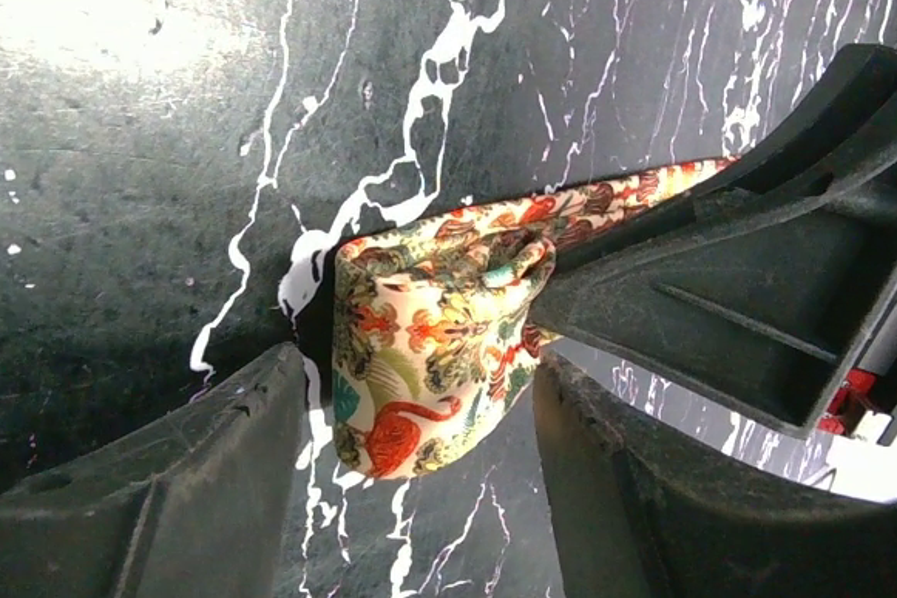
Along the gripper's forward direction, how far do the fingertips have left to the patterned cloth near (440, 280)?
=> 1.4 centimeters
